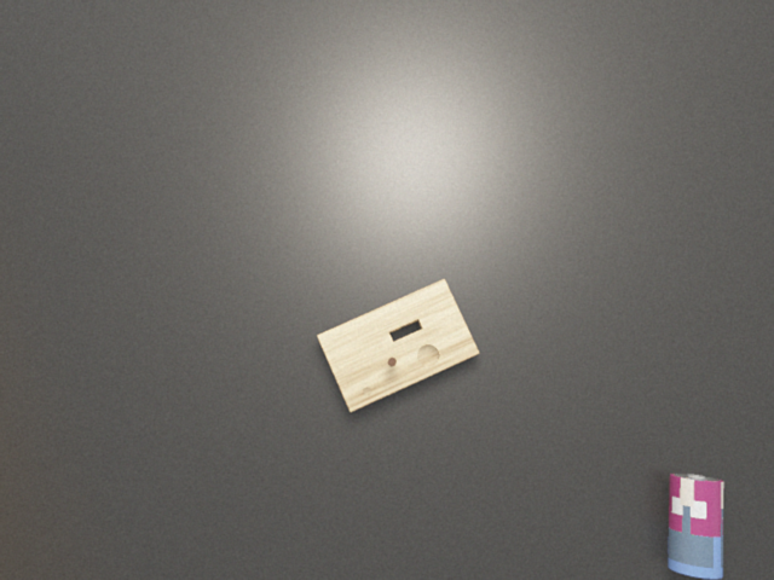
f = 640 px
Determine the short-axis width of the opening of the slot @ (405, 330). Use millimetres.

8 millimeters

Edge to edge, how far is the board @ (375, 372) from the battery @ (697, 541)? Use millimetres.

153 millimeters

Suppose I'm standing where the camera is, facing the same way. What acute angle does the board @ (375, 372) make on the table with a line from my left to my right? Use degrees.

24 degrees

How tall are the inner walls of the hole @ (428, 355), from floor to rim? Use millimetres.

6 millimeters

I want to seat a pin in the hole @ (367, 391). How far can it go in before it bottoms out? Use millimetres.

3 millimeters

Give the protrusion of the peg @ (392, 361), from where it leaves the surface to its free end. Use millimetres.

18 millimeters

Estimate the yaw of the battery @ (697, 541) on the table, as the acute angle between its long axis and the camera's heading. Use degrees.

5 degrees

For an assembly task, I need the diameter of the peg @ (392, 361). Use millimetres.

6 millimeters

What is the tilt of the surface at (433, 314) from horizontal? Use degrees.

0 degrees

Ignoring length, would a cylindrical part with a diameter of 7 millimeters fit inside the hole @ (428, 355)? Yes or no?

Yes

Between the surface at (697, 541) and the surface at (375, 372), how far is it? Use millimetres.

236 millimeters

